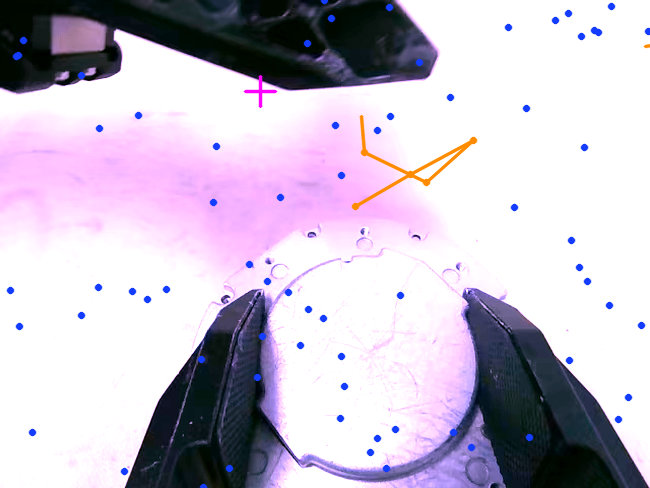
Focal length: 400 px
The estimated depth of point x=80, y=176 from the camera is 160 millimetres.
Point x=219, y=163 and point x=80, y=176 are 55 millimetres apart.
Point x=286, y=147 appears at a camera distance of 177 millimetres.
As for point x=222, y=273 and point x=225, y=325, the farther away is point x=222, y=273.
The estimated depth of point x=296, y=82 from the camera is 75 millimetres.
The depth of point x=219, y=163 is 171 millimetres.
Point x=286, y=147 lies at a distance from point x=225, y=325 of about 109 millimetres.
